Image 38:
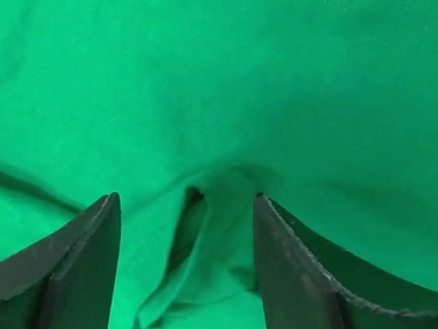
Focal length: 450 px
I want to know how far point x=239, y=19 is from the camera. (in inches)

About 6 inches

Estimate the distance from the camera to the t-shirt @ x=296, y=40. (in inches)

About 6 inches

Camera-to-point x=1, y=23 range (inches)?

About 9 inches

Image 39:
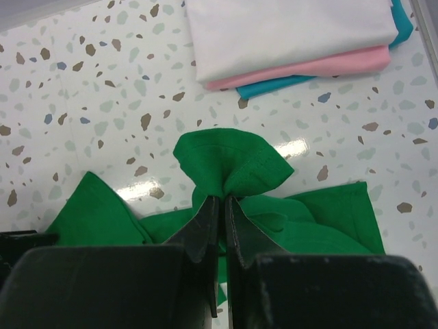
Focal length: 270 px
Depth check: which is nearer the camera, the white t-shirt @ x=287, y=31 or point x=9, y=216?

The white t-shirt @ x=287, y=31

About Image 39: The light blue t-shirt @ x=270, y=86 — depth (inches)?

About 14 inches

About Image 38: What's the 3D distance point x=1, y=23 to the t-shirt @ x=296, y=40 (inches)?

About 6 inches

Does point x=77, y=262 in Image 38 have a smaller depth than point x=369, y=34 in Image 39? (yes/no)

Yes

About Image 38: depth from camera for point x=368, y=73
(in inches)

About 6 inches

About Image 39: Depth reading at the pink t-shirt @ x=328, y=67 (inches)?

About 13 inches

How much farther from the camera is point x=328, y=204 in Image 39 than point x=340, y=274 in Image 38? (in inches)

11 inches

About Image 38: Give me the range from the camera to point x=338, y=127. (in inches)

About 6 inches

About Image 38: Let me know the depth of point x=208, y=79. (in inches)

About 7 inches

